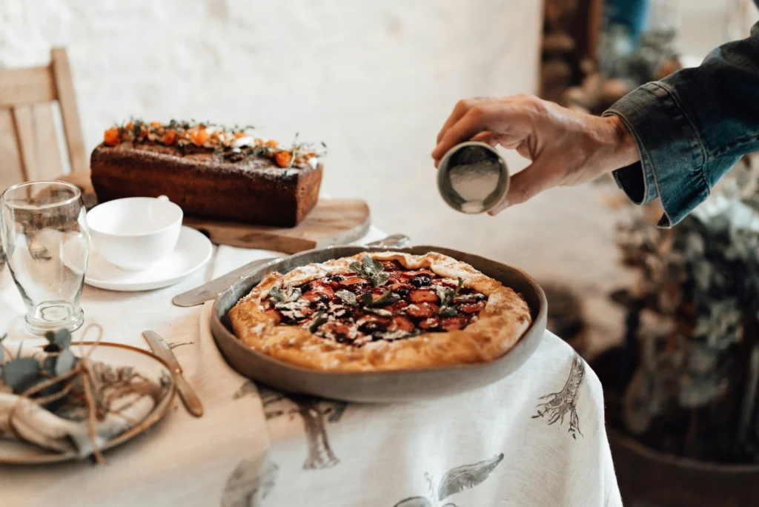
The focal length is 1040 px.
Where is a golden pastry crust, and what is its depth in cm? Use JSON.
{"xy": [384, 352], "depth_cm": 94.3}
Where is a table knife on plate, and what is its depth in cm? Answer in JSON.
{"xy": [244, 270], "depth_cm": 117.2}
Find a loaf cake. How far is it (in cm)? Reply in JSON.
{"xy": [209, 170], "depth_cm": 134.2}
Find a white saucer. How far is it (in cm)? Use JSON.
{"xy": [157, 273], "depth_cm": 117.2}
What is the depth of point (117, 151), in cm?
136.6
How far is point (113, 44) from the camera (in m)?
1.740
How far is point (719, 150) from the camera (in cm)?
114.5
